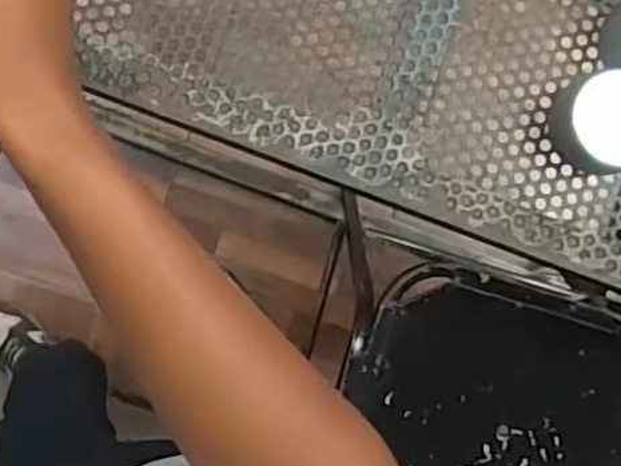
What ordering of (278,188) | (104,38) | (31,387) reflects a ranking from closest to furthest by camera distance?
1. (104,38)
2. (31,387)
3. (278,188)

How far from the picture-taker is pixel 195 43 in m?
0.628

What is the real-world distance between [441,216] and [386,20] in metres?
0.172

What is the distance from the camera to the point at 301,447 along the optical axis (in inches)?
12.83

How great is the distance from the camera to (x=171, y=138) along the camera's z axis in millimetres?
1311

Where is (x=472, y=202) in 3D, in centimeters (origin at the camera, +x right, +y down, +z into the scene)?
(13.5, -2.7, 64.5)

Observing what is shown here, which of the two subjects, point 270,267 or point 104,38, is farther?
point 270,267

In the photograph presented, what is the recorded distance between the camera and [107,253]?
31.9cm

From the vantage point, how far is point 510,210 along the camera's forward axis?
0.647m

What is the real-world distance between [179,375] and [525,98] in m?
0.433

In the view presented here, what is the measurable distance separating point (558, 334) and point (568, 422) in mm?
105

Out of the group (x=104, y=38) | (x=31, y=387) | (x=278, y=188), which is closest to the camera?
(x=104, y=38)

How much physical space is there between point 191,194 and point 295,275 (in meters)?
0.238

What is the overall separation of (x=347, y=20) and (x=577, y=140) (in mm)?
209

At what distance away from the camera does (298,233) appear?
1328 millimetres

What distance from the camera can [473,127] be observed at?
64.2 cm

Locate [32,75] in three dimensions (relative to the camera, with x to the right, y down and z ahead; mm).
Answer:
(-114, -64, 302)

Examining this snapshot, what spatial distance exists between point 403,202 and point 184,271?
347mm

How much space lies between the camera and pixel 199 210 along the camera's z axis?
1364 mm

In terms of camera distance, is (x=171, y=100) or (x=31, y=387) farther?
(x=31, y=387)

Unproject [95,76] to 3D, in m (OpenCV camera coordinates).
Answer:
(-0.179, -0.130, 0.615)

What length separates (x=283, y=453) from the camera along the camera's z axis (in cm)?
32.6

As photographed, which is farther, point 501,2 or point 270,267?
point 270,267
